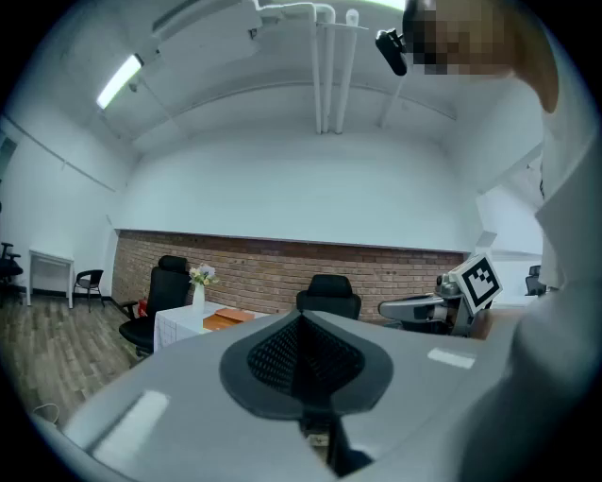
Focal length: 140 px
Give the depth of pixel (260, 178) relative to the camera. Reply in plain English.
I'd estimate 1.37 meters.
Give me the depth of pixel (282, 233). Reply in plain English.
Roughly 1.22 meters.
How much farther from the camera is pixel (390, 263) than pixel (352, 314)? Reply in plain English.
Approximately 0.21 meters.
